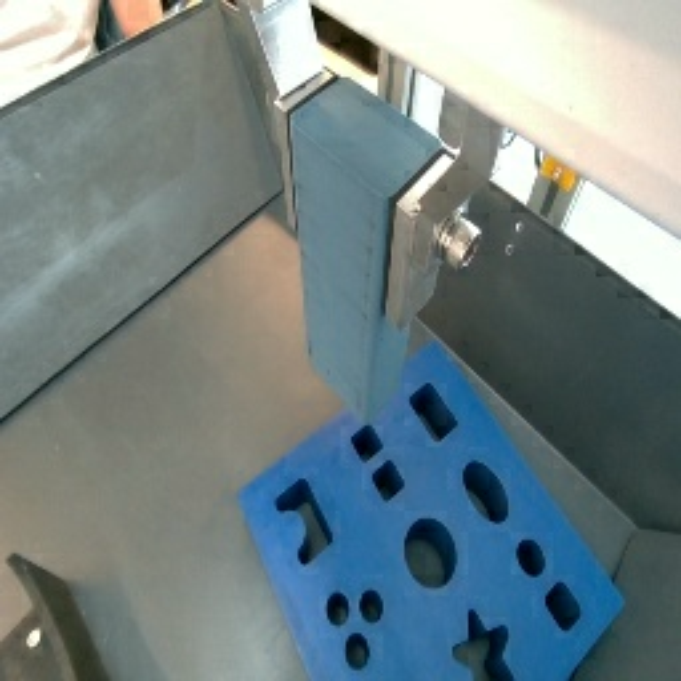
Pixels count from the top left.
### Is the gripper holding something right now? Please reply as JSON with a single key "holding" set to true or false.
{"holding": true}

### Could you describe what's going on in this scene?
A gripper with metal fingers is holding an upright blue-grey block inside a dark-walled bin. Below it, a bright blue panel with variously shaped cutouts lies on the grey floor of the bin. Part of a person and some bright background show beyond the walls at the top.

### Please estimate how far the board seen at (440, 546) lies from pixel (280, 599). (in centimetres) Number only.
14.8

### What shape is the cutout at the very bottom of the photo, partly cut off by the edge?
A star

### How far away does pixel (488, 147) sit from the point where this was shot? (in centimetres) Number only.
9.7

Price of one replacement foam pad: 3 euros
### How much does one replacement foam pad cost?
One replacement foam pad costs 3 euros.

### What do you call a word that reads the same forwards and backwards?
A word that reads the same in both directions is called a palindrome.

